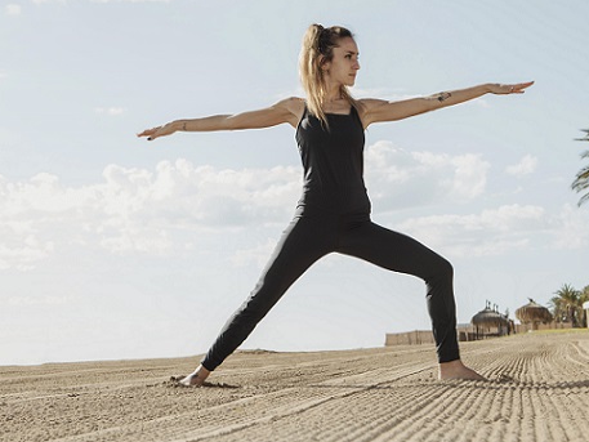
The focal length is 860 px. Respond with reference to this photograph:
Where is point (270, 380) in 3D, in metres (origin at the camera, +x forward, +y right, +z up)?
(5.38, -0.15, -1.00)

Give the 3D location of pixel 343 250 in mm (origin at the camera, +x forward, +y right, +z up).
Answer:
(4943, 282, -170)

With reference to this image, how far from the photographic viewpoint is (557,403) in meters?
3.18

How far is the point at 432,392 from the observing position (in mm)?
3850

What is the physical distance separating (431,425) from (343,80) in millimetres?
2723

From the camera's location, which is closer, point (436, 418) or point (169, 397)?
point (436, 418)

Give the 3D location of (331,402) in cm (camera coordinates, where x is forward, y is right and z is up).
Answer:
(349, 15, -74)

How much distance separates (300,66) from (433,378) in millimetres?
1964

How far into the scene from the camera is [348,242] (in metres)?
4.89

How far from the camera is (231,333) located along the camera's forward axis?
5.06 meters

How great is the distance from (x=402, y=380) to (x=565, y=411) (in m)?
1.93

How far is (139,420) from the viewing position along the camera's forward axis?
3245 mm

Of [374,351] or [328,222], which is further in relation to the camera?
[374,351]

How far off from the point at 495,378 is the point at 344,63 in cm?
197

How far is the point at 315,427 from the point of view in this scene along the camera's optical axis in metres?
2.64

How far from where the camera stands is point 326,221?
15.8 ft

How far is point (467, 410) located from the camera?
3.00m

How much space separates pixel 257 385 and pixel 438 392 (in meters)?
1.37

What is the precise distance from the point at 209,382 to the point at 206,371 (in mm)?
273

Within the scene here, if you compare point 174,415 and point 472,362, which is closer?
point 174,415

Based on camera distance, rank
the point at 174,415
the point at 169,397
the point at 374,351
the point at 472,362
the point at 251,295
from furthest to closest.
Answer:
1. the point at 374,351
2. the point at 472,362
3. the point at 251,295
4. the point at 169,397
5. the point at 174,415

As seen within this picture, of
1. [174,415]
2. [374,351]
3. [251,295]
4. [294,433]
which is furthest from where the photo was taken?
[374,351]

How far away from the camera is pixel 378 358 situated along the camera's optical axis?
30.0ft
